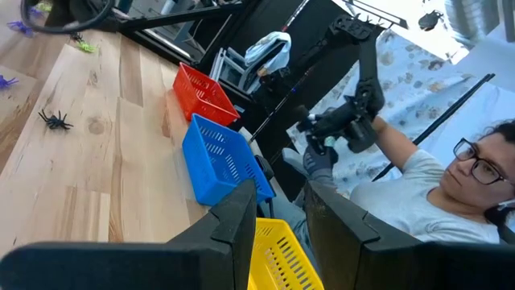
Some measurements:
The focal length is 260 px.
Which half of a non-mirrored copy of this photo contains the purple spider trinket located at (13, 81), left or right? left
To place a caption next to the purple spider trinket outside the gap between the purple spider trinket and the gripper, should it sit to the left or right of the purple spider trinket? left
